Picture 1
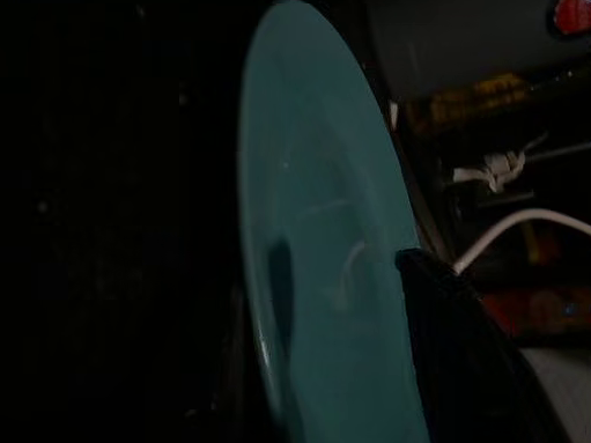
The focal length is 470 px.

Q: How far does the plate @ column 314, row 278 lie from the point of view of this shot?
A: 162 mm
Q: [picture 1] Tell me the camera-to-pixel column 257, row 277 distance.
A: 86 mm
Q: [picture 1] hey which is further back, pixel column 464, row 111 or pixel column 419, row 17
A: Pixel column 464, row 111
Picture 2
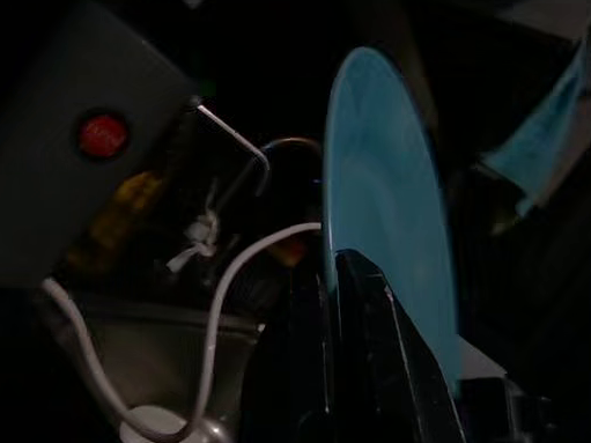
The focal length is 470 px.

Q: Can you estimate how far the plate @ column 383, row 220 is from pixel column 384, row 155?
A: 29 mm
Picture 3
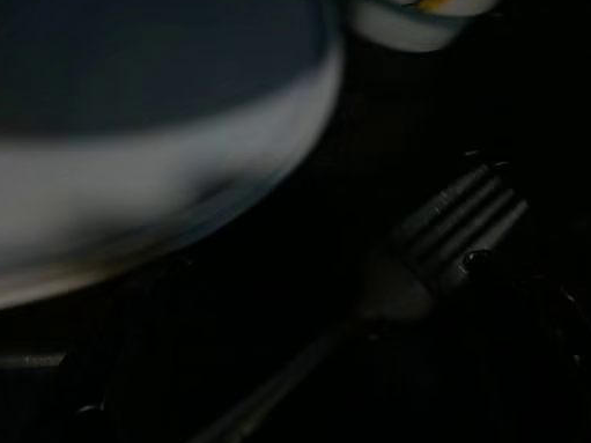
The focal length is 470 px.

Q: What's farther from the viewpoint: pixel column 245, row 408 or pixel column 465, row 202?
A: Pixel column 465, row 202
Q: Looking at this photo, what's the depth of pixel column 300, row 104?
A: 146 mm
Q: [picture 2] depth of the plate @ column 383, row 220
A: 212 mm
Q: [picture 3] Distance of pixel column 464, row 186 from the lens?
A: 162 mm
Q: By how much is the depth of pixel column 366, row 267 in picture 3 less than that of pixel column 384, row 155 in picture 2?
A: 53 mm
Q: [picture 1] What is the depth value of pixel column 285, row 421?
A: 77 mm
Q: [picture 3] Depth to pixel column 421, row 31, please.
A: 181 mm
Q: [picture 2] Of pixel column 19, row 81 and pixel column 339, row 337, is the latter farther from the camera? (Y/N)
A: N
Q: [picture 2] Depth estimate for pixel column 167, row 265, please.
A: 639 mm
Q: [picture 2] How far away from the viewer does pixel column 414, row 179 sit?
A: 229 mm
